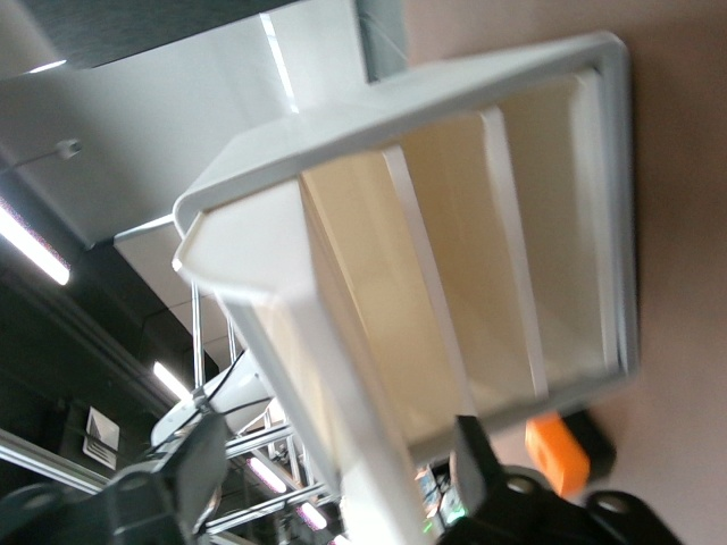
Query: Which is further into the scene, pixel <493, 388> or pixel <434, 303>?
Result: pixel <493, 388>
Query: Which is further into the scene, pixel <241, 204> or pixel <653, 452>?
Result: pixel <653, 452>
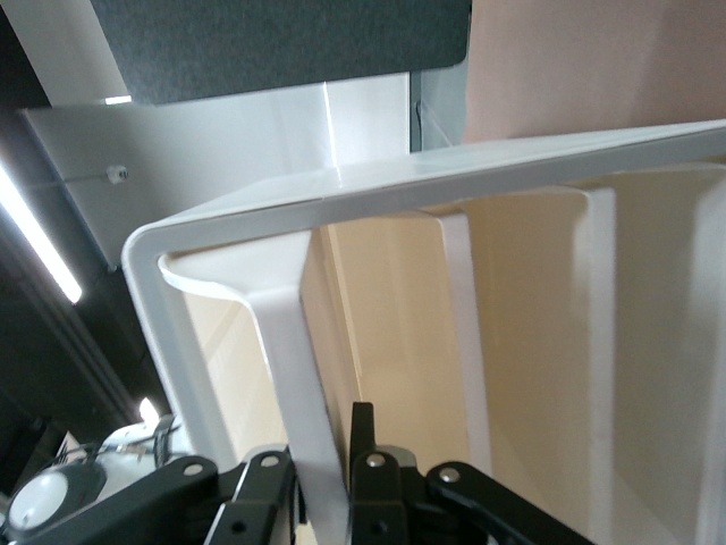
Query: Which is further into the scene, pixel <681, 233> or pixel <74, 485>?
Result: pixel <74, 485>
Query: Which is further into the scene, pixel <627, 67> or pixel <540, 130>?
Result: pixel <540, 130>
